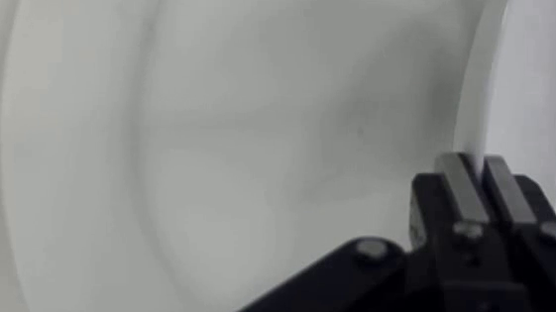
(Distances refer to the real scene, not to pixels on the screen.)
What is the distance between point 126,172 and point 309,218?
0.078 meters

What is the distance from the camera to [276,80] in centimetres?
21.6

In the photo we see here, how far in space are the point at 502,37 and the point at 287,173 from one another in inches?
3.43

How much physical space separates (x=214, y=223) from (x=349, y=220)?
2.45 inches

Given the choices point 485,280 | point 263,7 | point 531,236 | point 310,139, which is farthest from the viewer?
point 310,139

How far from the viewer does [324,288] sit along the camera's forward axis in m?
0.111

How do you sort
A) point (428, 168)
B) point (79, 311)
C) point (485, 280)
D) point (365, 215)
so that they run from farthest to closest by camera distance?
1. point (428, 168)
2. point (365, 215)
3. point (79, 311)
4. point (485, 280)

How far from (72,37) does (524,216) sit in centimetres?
10.9

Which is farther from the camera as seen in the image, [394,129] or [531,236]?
[394,129]

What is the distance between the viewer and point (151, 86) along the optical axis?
0.594 ft

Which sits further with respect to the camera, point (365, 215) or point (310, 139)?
point (365, 215)

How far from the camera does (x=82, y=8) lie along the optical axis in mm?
162

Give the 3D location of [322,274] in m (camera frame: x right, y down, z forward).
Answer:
(0.008, 0.020, 0.115)

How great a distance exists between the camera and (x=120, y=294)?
0.598 feet

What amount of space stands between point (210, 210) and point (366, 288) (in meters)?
0.102

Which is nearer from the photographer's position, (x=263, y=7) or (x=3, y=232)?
(x=3, y=232)

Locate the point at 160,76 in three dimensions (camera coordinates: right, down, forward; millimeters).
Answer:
(-31, -21, 183)

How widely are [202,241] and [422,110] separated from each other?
112 millimetres

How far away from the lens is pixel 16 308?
0.600 feet

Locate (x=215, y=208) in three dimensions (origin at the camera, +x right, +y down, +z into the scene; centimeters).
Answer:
(-1.8, 1.6, 20.8)

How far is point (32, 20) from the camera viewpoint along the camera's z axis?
154 millimetres

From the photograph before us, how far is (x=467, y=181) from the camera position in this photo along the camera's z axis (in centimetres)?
15.2

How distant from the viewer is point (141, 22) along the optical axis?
0.570 ft
